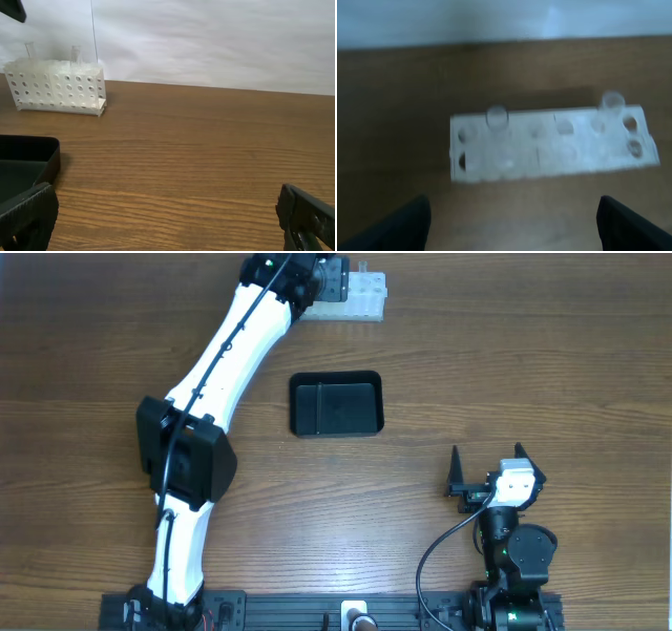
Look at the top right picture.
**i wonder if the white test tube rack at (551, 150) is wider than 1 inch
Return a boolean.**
true

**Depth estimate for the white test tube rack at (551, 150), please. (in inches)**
7.8 inches

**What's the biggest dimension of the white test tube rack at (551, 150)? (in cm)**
18.2 centimeters

